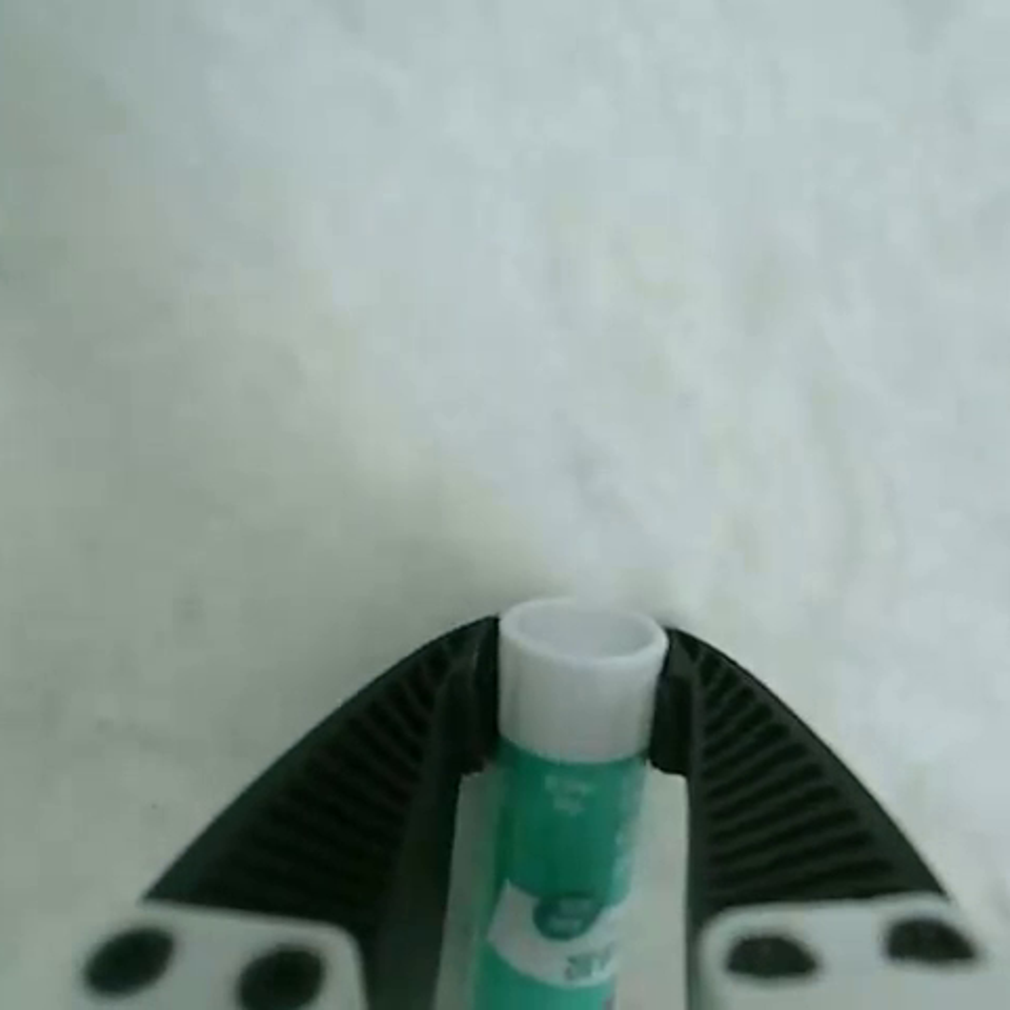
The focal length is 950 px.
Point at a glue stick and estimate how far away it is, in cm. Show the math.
Location: (579, 663)
Edges: (502, 803), (636, 813)
Apparent size = √((636 - 502)² + (813 - 803)²) = 134 px
Real size ≈ 1.7 cm
Distance = focal length × real size / apparent size = 950 × 1.7 / 134 = 12.1 cm
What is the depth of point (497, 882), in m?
0.127
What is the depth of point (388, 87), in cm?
13.0
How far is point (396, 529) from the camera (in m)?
0.145
